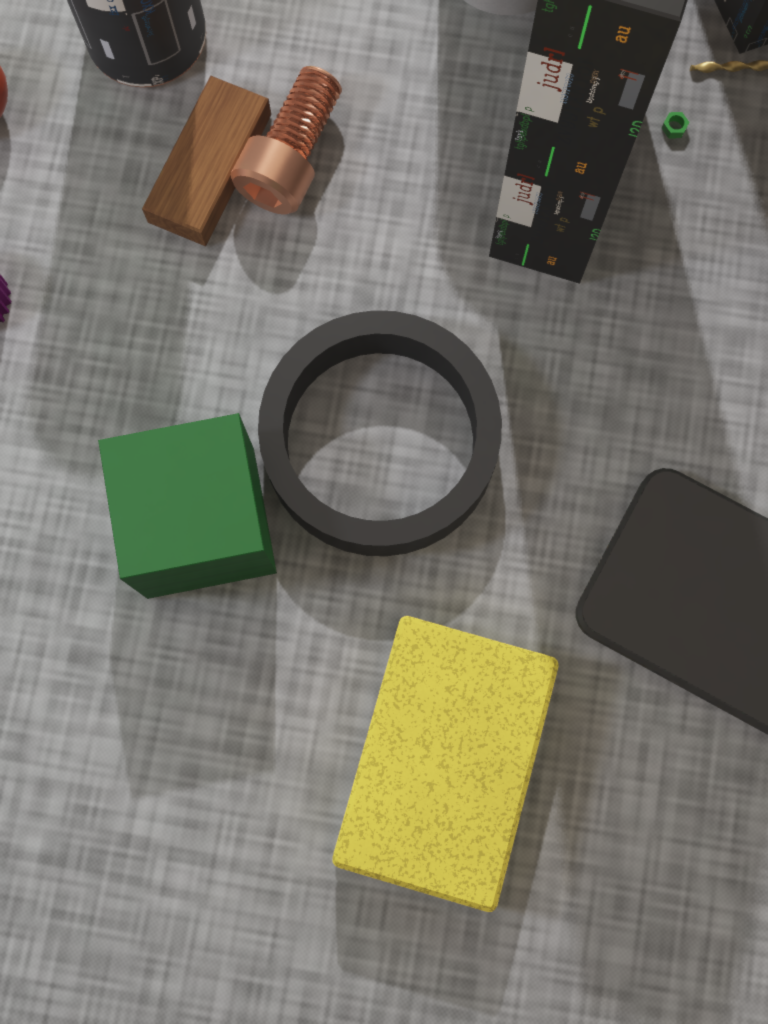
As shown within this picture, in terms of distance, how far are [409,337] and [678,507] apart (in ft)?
0.416

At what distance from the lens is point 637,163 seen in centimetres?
53.6

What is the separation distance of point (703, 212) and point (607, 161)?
0.406 feet

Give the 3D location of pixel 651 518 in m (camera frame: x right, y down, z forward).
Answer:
(0.106, 0.003, 0.495)

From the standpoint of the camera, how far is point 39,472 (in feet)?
1.670

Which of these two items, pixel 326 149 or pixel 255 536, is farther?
pixel 326 149

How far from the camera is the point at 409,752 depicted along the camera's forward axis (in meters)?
0.459

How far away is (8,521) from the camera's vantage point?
1.656ft

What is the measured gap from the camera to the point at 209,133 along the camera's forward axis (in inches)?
20.59

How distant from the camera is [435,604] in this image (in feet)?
1.631

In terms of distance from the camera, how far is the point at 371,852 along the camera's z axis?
45.2 cm

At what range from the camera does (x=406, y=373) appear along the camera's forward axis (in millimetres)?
517

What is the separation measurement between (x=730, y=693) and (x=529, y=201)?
0.667 feet

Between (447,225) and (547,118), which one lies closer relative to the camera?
(547,118)

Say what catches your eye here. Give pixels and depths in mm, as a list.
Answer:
- cube [186,507]: 452 mm

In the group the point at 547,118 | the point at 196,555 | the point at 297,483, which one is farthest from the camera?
the point at 297,483

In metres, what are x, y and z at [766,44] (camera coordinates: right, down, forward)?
(0.168, -0.205, 0.546)

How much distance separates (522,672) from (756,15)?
29.1cm
